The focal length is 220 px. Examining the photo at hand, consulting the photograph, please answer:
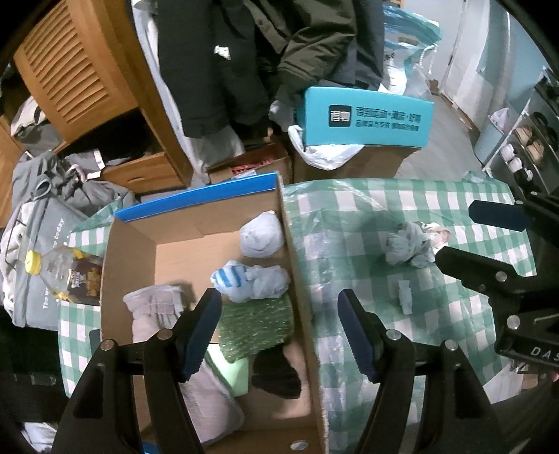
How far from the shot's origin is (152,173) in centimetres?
68.3

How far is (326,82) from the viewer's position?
0.380m

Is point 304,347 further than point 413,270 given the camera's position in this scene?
No

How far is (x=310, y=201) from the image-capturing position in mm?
314

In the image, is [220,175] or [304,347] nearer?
[304,347]

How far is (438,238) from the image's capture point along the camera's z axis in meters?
0.260

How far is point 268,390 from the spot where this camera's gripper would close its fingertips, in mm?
145

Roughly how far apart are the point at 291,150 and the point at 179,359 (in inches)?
26.37

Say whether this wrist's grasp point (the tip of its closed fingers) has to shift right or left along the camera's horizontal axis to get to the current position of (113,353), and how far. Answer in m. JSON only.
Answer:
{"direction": "left", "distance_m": 0.064}

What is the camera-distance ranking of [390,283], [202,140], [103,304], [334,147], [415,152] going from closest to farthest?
[103,304], [390,283], [334,147], [202,140], [415,152]

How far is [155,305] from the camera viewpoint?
211mm

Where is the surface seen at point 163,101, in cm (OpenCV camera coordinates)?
(-30.7, -35.8, 43.1)

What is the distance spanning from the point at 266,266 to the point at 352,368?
0.594 ft

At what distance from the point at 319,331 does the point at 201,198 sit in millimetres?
211

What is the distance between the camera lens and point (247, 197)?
0.241m

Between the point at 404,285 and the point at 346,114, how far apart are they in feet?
1.153

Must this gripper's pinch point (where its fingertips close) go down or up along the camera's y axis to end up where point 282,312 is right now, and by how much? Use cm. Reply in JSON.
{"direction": "down", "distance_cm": 5.5}

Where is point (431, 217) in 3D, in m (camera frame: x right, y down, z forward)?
(0.270, -0.032, 0.306)

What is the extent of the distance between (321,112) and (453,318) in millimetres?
457

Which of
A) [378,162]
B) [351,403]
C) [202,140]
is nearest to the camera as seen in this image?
[351,403]

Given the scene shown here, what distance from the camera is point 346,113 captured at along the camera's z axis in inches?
15.04

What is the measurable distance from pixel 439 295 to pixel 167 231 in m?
0.431

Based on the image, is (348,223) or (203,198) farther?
(348,223)

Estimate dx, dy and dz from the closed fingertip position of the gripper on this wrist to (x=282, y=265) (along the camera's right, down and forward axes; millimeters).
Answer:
(5, 6, 156)

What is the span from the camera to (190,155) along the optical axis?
0.592m

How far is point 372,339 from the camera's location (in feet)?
0.226

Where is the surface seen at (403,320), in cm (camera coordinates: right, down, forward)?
(17.8, 12.0, 24.9)
